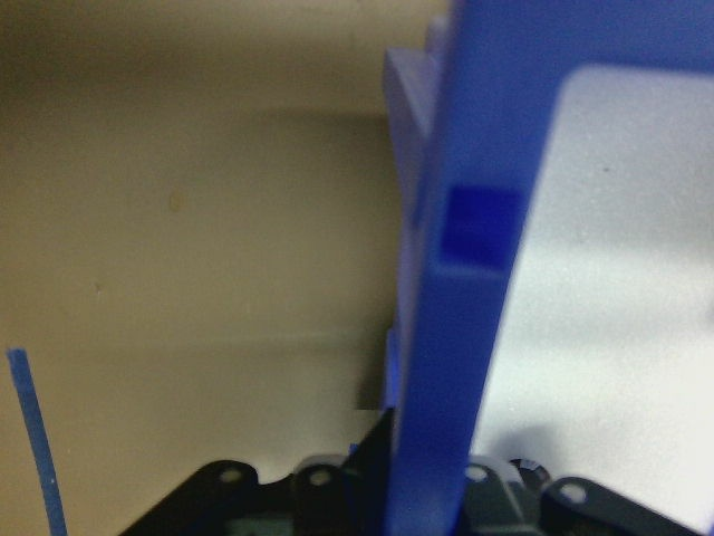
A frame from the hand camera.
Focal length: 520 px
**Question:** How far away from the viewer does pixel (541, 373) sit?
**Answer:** 8.4 in from the camera.

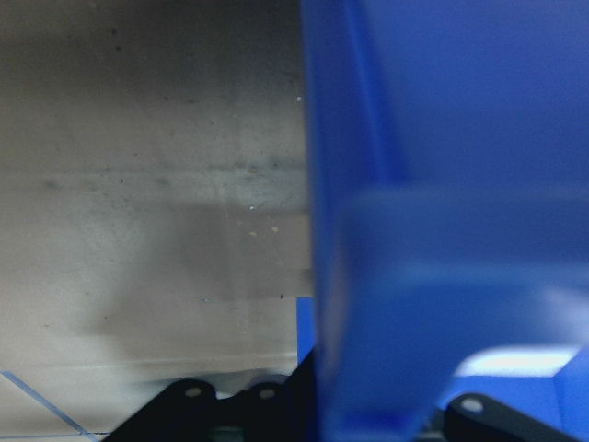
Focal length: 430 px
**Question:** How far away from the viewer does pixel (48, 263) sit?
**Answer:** 11.0 in from the camera.

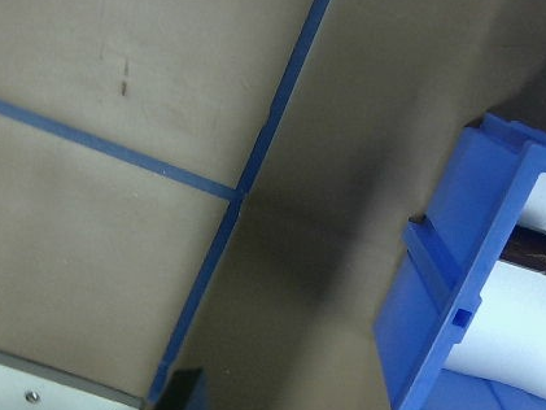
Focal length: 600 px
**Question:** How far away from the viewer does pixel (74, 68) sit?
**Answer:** 16.6 in from the camera.

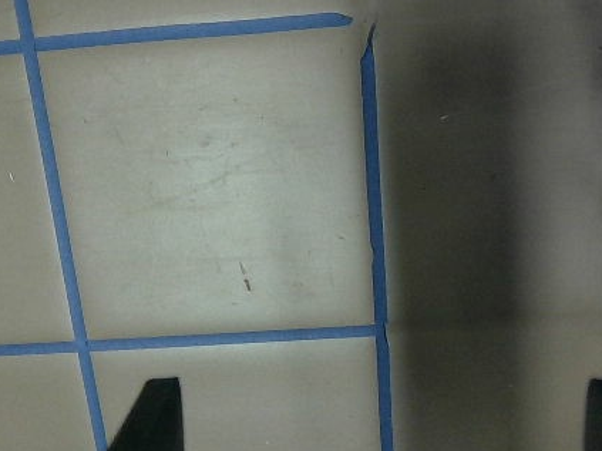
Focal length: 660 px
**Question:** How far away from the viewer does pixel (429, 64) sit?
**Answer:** 18.0 in from the camera.

